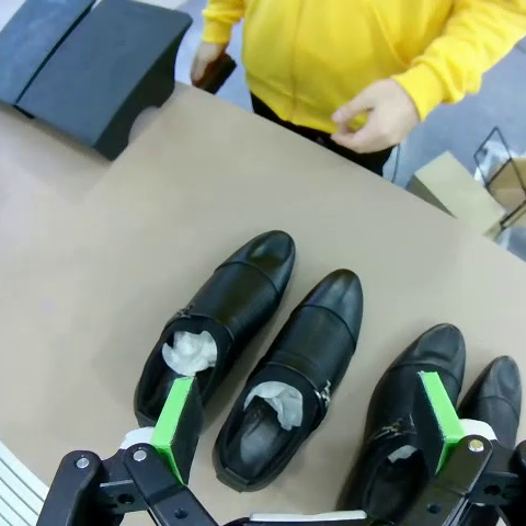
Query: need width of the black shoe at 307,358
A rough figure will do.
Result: I'd say 8 centimetres.
